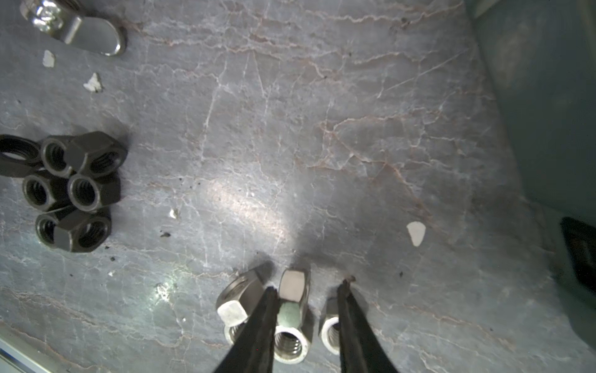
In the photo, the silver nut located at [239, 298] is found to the left of the gripper.
